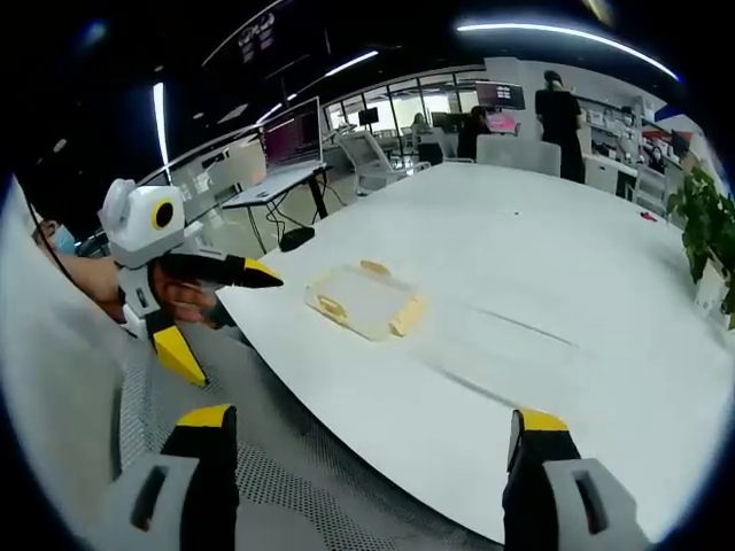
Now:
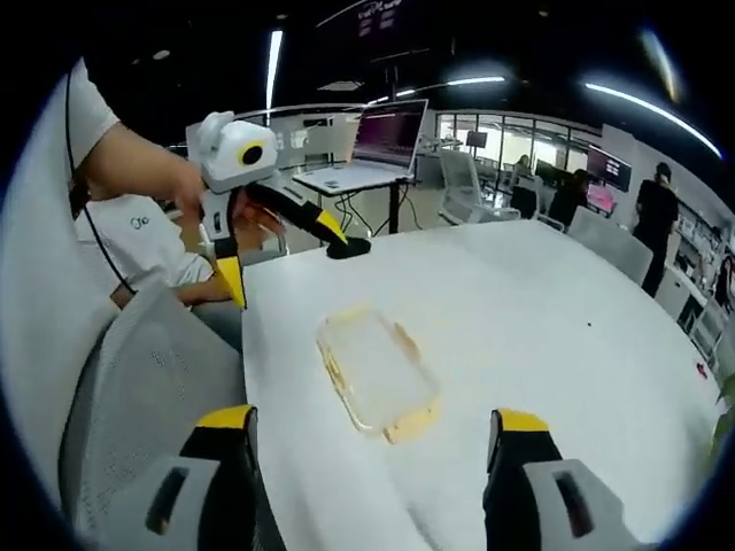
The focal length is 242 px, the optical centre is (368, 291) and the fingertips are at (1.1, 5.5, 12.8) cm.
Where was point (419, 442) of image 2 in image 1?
[421, 325]
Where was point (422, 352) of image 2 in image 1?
[390, 270]
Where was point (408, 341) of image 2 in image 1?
[376, 268]
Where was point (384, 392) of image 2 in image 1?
[376, 307]
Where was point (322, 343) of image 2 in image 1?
[311, 303]
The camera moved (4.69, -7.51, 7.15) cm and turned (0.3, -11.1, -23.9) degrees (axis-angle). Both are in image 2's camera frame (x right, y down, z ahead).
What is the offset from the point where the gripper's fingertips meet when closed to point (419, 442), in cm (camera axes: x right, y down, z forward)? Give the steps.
Same point in image 1: (421, 325)
Lens distortion: too large to triangulate
Depth by eye ~ 21.2 cm
Right of the camera ~ 5.3 cm
Down from the camera ~ 15.7 cm
From the fingertips = (right, down, depth) - fingertips = (5.3, 15.7, 21.2) - (1.1, 5.5, 12.8) = (4.2, 10.2, 8.4) cm
If I closed now, would that point be between the fingertips? no
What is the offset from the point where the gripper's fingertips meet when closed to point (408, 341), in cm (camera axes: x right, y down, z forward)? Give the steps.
Same point in image 1: (376, 268)
Lens distortion: small
With the camera's turn undone = (376, 268) rotated by (-0.3, 11.1, 23.9) degrees = (431, 284)
Disparity in y = 284 - 341 = -57 px
Pixels from centre = 284 - 291 = -7 px
Depth = (focal length * move down - pixels from centre * move ahead) / disparity = (242 * (-7.51) - (-7) * 7.15) / (-57) = (-1817.42 - (-50.05)) / (-57) = -1767.37 / (-57) = 31.0 cm
Right of the camera ~ 5.2 cm
Down from the camera ~ 6.6 cm
From the fingertips = (right, down, depth) - fingertips = (5.2, 6.6, 31.0) - (1.1, 5.5, 12.8) = (4.1, 1.1, 18.2) cm
If I closed now, would that point be between the fingertips? no
